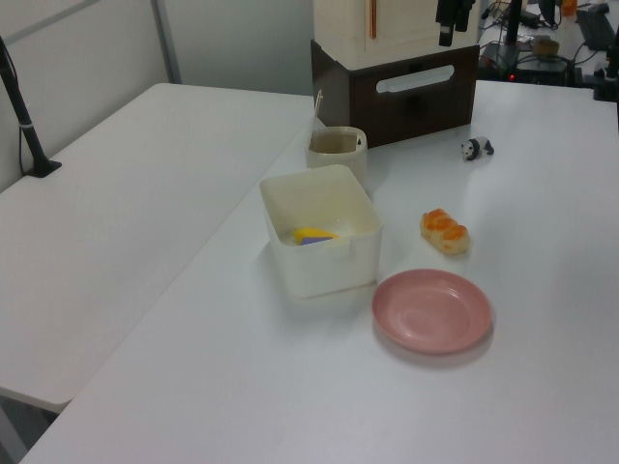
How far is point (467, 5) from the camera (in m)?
1.076
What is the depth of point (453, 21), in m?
1.015
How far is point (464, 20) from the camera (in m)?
1.100
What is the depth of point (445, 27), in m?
1.024
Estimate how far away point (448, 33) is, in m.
1.028
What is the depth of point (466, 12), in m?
1.091
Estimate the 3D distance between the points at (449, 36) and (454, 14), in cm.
3.8
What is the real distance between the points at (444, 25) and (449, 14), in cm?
2.8
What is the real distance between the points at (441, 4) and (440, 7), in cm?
0.5
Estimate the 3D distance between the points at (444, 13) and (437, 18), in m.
0.029
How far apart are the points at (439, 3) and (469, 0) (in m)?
0.101
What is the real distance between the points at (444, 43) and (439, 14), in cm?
5.6
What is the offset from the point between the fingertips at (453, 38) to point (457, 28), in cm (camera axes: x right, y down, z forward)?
1.6, -2.8, 3.0
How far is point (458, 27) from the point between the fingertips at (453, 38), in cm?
4.4
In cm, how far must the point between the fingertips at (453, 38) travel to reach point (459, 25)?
4.5
